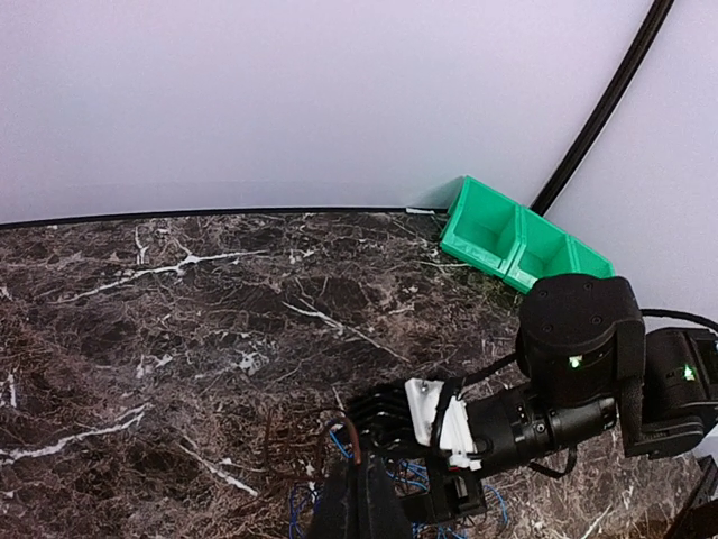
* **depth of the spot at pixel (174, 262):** 45.2 cm.
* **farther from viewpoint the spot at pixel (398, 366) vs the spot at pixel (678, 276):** The spot at pixel (678, 276).
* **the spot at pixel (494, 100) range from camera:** 59.8 cm.
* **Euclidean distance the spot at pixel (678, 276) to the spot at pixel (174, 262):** 90.1 cm.
